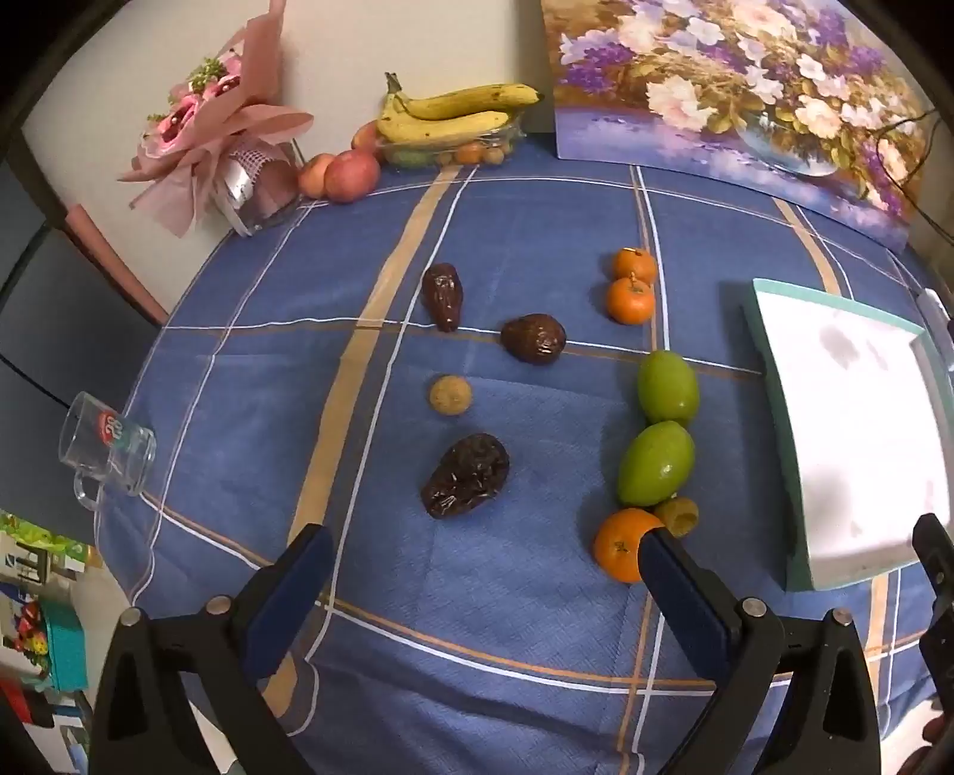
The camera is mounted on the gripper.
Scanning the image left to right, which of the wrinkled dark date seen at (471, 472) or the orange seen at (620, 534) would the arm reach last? the orange
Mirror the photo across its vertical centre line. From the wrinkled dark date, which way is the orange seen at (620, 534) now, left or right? left
